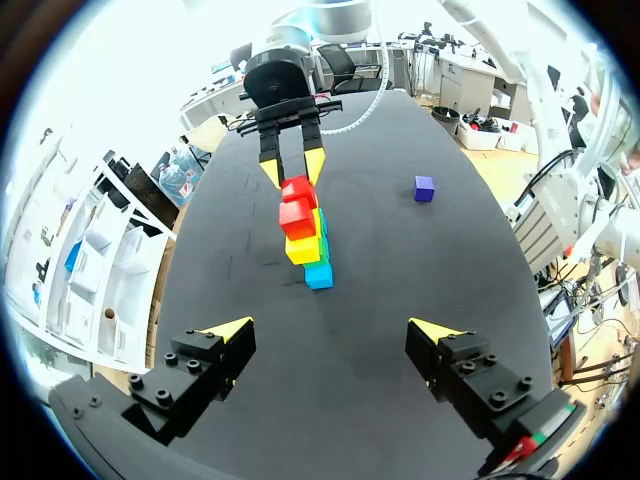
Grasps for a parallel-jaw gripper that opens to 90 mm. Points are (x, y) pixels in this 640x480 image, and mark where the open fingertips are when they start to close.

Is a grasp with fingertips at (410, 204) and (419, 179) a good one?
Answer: Yes

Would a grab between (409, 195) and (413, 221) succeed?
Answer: No

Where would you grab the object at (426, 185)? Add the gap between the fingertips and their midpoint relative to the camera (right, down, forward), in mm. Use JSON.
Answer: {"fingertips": [[407, 191], [436, 193]], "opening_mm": 53, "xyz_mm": [158, -88, 328]}

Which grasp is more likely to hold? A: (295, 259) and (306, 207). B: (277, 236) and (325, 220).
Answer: B

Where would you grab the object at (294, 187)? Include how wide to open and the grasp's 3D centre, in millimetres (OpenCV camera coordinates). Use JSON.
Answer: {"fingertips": [[279, 227], [325, 215]], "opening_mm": 54, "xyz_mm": [-31, -25, 230]}

